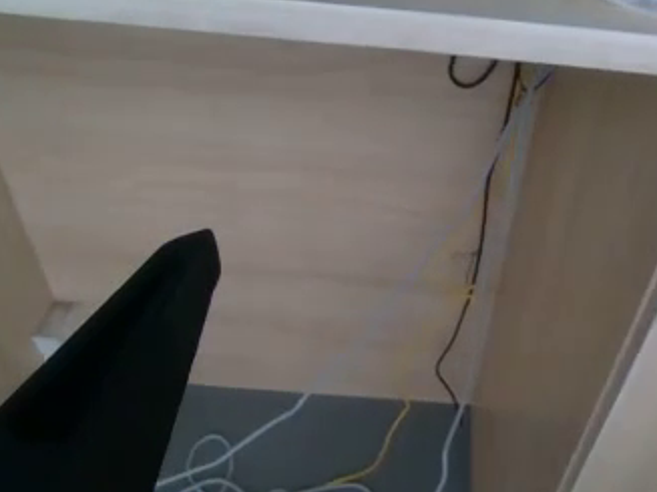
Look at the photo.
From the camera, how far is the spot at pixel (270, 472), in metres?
1.153 m
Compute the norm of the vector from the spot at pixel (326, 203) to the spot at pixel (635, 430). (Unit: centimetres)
58.3 cm
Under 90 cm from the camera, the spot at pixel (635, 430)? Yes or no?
yes
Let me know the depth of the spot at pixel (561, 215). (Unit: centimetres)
65.0 cm
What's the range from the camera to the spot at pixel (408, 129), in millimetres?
882 mm
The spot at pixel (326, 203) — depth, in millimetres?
979 mm
